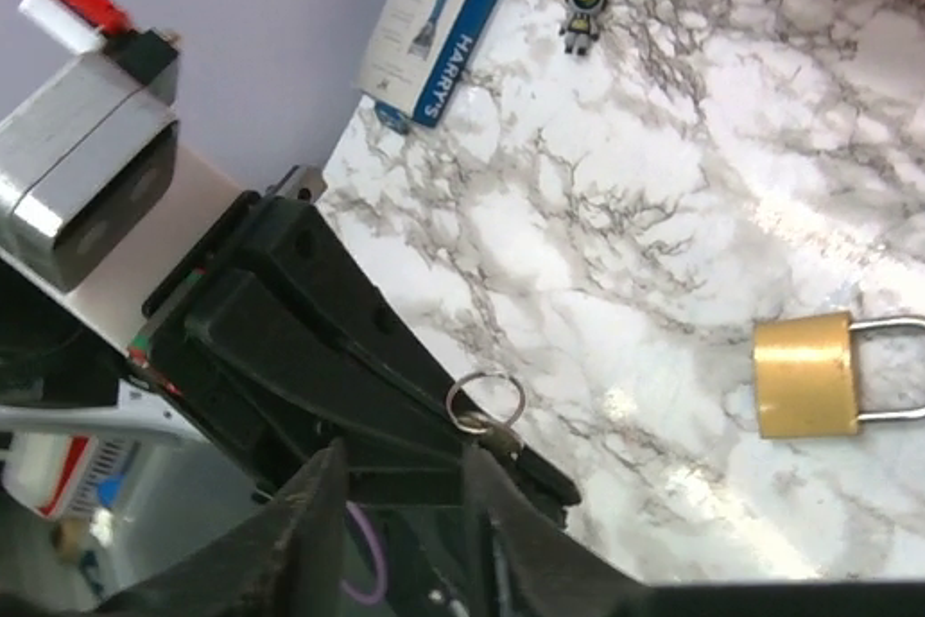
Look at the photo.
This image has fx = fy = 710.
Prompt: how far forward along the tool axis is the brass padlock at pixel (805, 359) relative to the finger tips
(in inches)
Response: 6.5 inches.

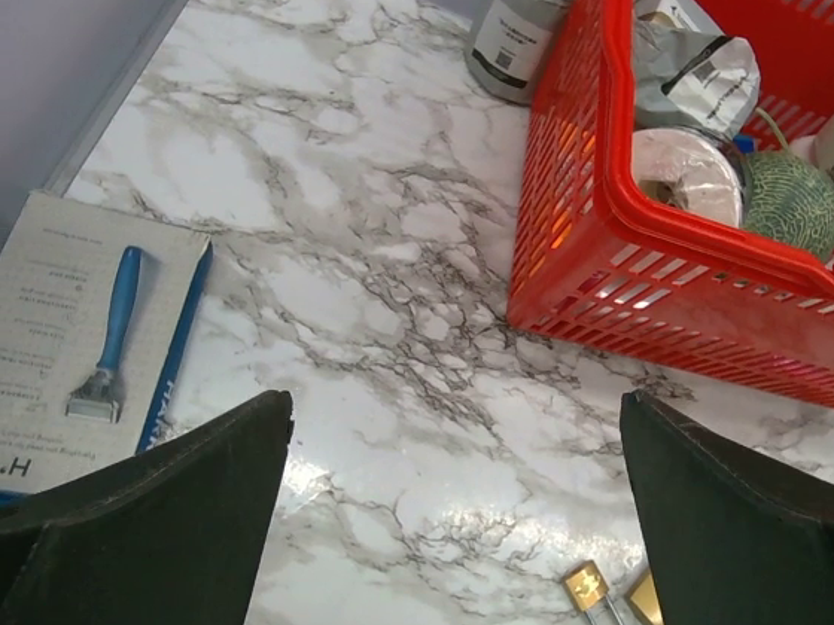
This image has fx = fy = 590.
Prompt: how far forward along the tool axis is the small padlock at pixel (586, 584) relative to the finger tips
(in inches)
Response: 2.0 inches.

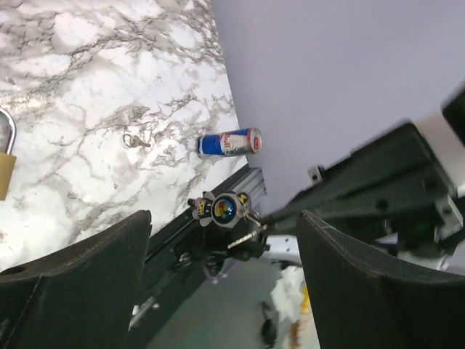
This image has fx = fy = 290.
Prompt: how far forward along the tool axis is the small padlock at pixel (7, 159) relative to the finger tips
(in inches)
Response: 5.2 inches.

